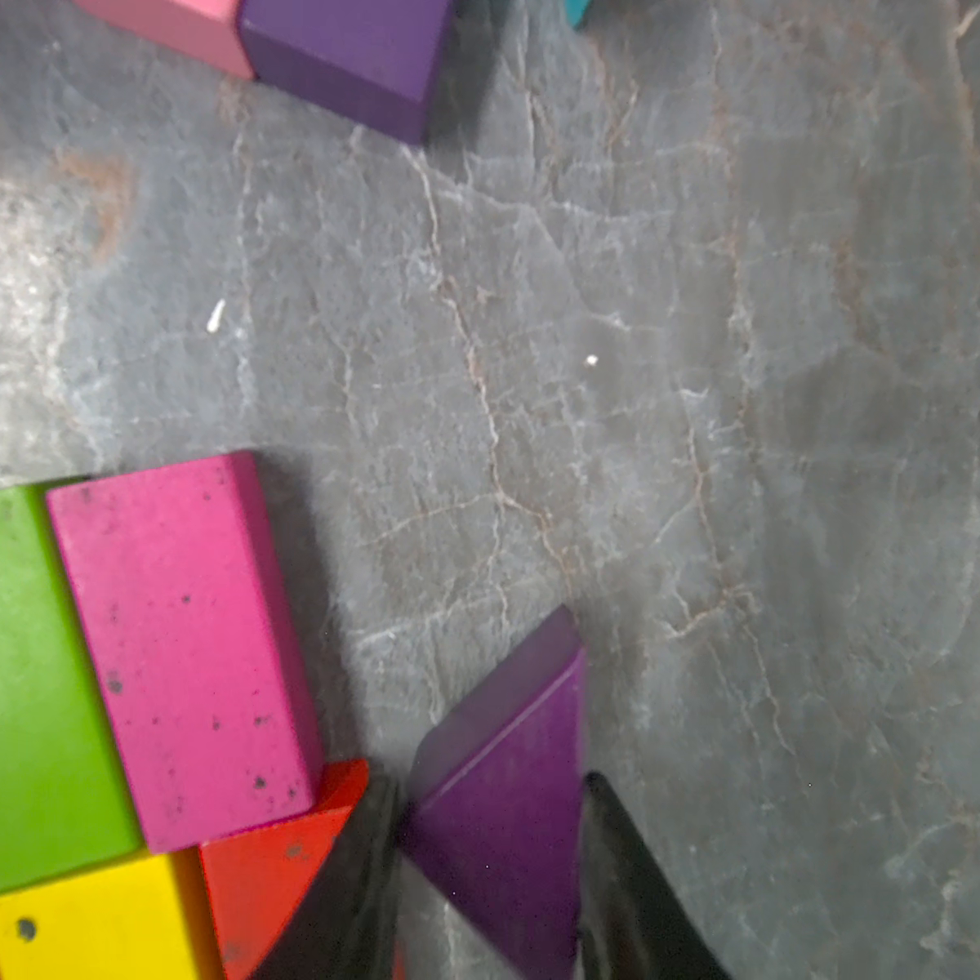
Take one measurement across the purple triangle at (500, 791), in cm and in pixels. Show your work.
True size ~ 3.0 cm
Endpoints: (404, 788), (583, 794)
Apparent size = sqrt((583 - 404)**2 + (794 - 788)**2) = 179 px
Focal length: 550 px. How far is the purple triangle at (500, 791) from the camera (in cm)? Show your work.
Distance from the camera = focal length * true size / apparent size = 550 * 3.0 / 179 = 9.2 cm
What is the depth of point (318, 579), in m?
0.11
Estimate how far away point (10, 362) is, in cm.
9.5
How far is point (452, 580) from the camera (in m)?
0.11
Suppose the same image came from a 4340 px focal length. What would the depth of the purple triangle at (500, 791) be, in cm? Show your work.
Distance from the camera = focal length * true size / apparent size = 4340 * 3.0 / 179 = 72.7 cm
